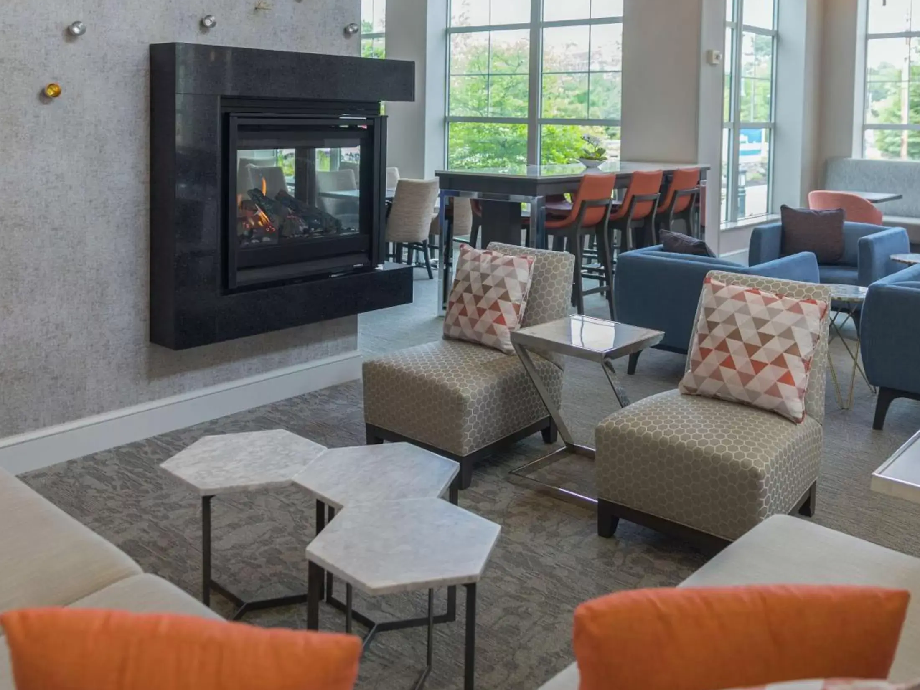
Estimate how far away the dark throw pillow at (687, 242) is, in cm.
557.0
